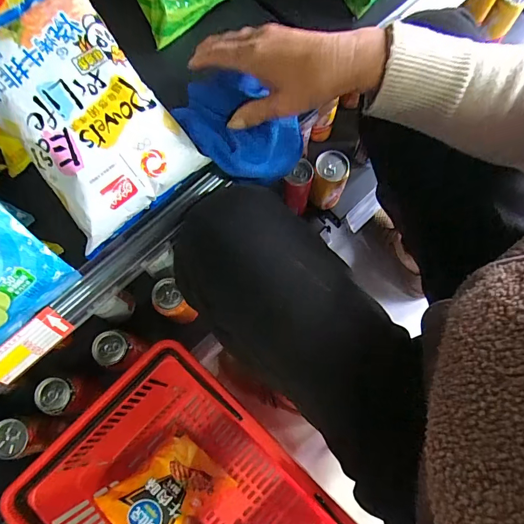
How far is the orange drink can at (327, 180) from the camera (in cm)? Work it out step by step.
Opposite edges: (334, 150), (325, 211)
True size ≈ 12.0 cm
Apparent size = √((334 − 325)² + (211 − 150)²) = 62 px
Focal length ≈ 380 px
Depth = focal length × true size ÷ apparent size = 380 × 12.0 ÷ 62 = 73.5 cm
